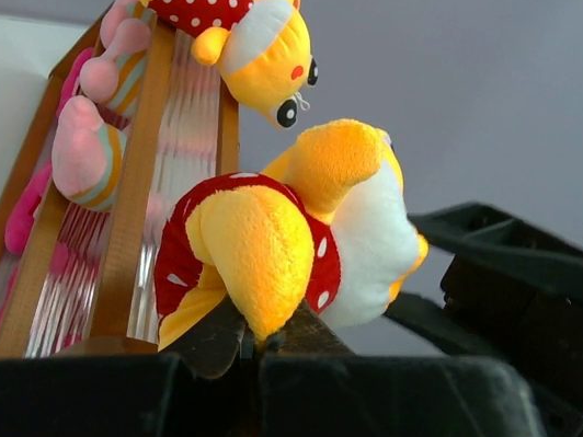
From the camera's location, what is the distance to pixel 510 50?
0.674 m

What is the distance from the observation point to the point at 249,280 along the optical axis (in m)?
0.100

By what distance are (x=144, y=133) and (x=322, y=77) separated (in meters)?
0.551

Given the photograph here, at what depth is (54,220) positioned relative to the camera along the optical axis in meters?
0.367

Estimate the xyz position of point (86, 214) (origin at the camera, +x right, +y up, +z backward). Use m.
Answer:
(-0.202, 0.004, -0.418)

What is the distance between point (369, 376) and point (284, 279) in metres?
0.068

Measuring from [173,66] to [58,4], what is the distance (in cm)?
41.3

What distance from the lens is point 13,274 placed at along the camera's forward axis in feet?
1.418

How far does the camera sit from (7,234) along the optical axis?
0.433 meters

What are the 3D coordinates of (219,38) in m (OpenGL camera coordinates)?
(-0.064, 0.159, -0.381)

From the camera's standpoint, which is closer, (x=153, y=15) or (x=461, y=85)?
(x=153, y=15)

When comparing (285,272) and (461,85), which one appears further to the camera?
(461,85)

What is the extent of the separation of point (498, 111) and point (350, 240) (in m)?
0.645

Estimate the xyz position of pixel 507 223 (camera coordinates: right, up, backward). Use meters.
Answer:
(0.118, -0.003, -0.233)

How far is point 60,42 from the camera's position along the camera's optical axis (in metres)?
0.665

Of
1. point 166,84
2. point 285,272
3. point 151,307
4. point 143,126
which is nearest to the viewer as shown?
point 285,272

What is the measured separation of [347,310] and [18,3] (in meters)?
0.679

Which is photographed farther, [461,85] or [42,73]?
[461,85]

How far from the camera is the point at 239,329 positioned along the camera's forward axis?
0.293 feet

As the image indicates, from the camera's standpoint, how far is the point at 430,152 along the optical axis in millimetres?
763

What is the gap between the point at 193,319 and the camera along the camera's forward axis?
12.7cm

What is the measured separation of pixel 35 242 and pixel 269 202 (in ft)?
1.030

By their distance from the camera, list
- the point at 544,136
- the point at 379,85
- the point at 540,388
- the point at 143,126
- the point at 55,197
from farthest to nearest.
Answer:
1. the point at 379,85
2. the point at 544,136
3. the point at 55,197
4. the point at 143,126
5. the point at 540,388
